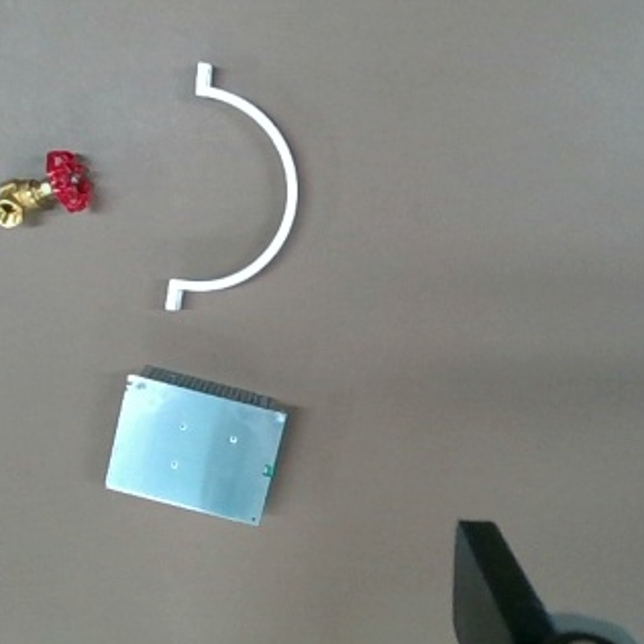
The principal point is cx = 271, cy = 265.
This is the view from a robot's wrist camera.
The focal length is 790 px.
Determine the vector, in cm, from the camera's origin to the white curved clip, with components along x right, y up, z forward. (-1.7, 12.2, 61.6)
